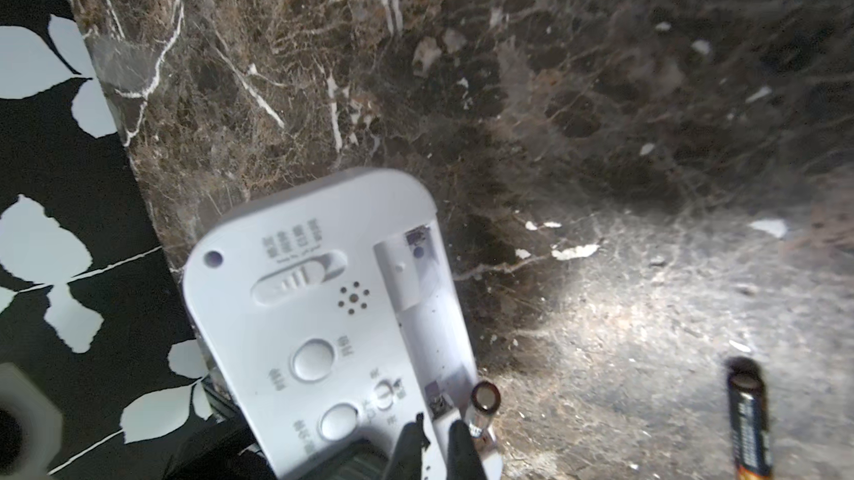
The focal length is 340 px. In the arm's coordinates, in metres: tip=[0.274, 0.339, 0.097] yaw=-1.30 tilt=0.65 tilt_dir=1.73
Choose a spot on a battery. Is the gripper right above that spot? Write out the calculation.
Battery: pixel (746, 385)
Going straight down, the gripper lands at: (433, 431)
Offset right in the image ≈ 0.071 m
Offset up in the image ≈ -0.003 m
Image right, in the arm's axes = (cos(yaw), sin(yaw)) = (cos(-1.30), sin(-1.30)) = (0.267, -0.964)
Image up, in the arm's axes = (-sin(yaw), cos(yaw)) = (0.964, 0.267)
Move = offset right × image right + offset up × image up = 0.071 × (0.267, -0.964) + (-0.003) × (0.964, 0.267) = (0.016, -0.069) m
Goal = tip + move = (0.274, 0.339) + (0.016, -0.069) = (0.290, 0.270) m
Distance to move = √(0.016² + (-0.069)²) = 0.071 m
Lined up (within 0.02 m)? 0.071 ≥ 0.02, so no
